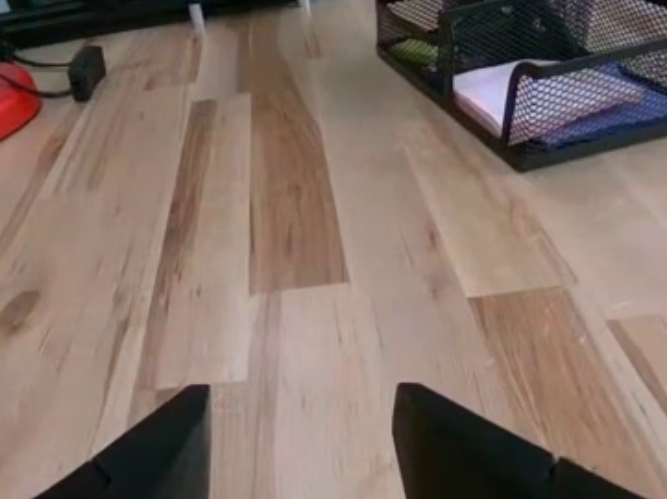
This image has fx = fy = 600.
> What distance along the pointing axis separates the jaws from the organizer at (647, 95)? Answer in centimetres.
approx. 22.5 centimetres
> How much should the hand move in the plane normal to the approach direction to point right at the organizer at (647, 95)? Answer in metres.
0.187 metres to the right and 0.049 metres up
